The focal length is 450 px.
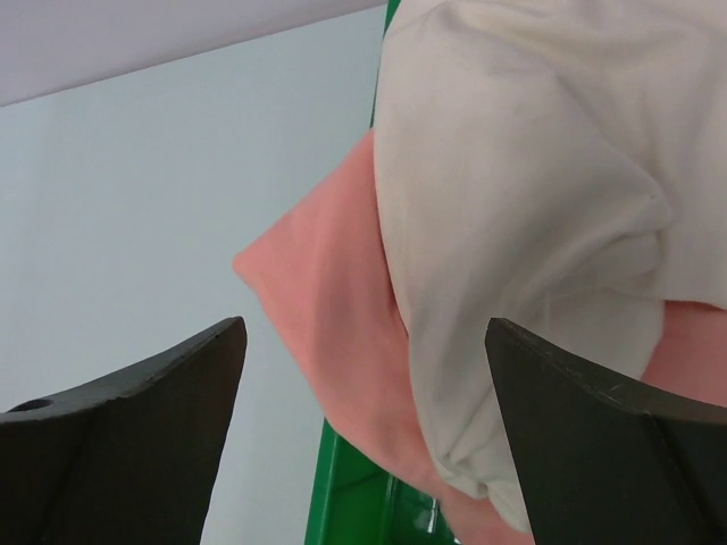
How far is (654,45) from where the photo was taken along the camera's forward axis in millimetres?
161

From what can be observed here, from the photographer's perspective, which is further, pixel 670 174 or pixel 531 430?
pixel 670 174

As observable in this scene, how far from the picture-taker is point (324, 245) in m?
0.210

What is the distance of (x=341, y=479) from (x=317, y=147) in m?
0.211

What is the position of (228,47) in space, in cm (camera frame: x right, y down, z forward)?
(-11.5, -18.9, 36.4)

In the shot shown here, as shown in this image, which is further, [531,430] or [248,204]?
[248,204]

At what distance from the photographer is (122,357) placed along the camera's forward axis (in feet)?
1.261

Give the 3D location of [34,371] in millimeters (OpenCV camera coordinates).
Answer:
(-343, 99, 450)

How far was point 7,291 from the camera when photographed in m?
0.497

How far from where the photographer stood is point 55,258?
45.6cm

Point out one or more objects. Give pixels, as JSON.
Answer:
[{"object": "cream shirt", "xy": [534, 192]}]

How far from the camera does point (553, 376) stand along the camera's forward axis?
0.290ft

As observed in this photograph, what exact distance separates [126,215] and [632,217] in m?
0.405

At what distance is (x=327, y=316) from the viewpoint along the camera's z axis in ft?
0.683

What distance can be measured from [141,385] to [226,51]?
1.183 ft

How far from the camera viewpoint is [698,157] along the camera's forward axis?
0.150m

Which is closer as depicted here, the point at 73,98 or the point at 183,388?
the point at 183,388

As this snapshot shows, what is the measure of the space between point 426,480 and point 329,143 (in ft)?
0.711
